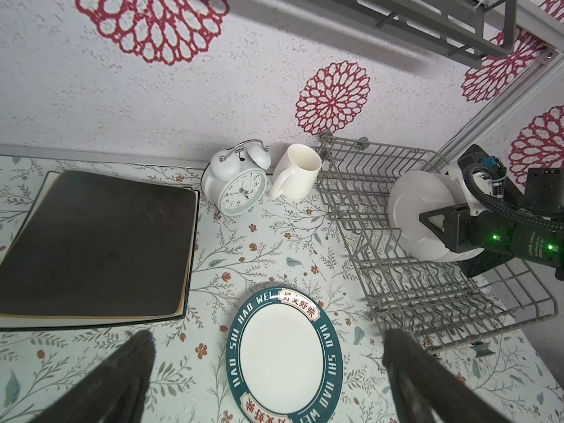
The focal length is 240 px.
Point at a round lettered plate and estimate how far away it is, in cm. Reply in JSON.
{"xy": [284, 359], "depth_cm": 35.0}
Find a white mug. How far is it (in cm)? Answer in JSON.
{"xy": [296, 171], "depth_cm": 47.3}
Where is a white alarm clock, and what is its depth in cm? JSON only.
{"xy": [234, 177], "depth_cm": 36.2}
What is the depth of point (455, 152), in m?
0.732
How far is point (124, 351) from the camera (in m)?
0.070
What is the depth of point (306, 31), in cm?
39.0
